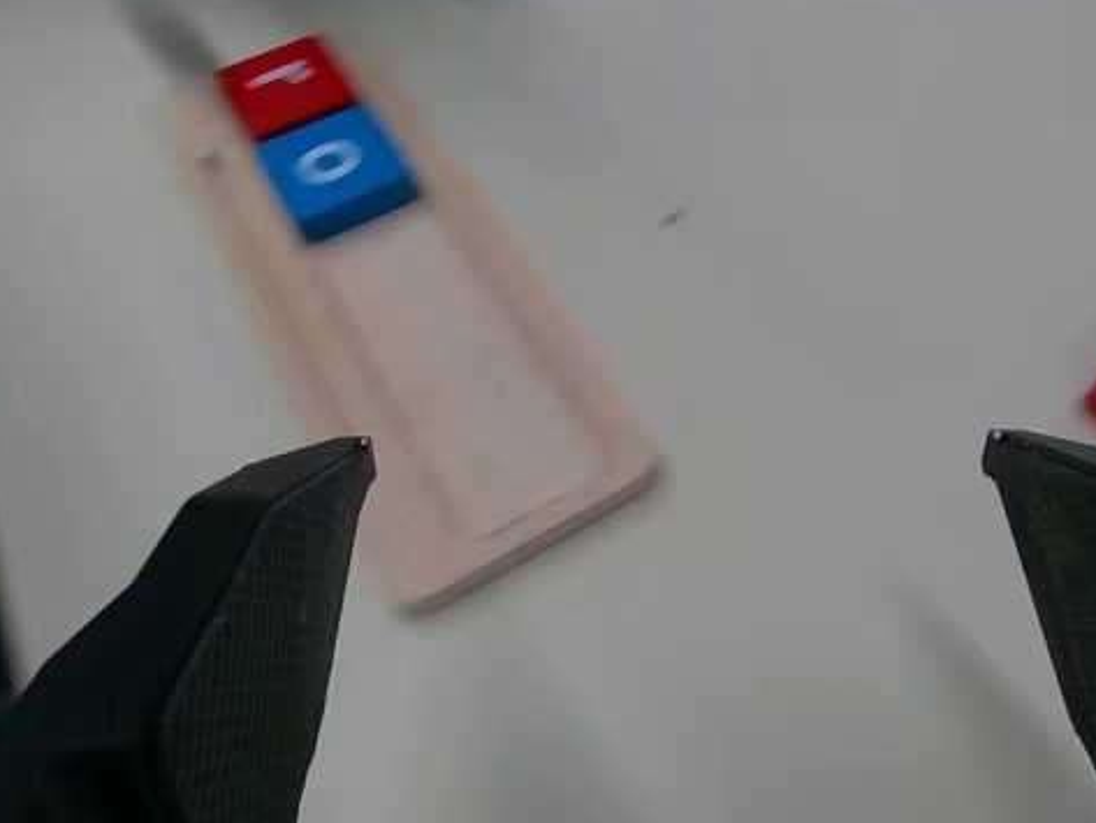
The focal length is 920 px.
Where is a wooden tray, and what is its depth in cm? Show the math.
Position in the image: (413, 332)
Endpoints: (280, 367), (508, 237)
Size in pixels = √((508 − 280)² + (367 − 237)²) = 262 px
Physical size ≈ 6.1 cm
Distance from the camera = focal length × physical size / size in pixels = 920 × 6.1 / 262 = 21.4 cm
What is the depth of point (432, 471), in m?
0.19
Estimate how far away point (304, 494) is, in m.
0.08
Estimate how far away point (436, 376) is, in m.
0.20
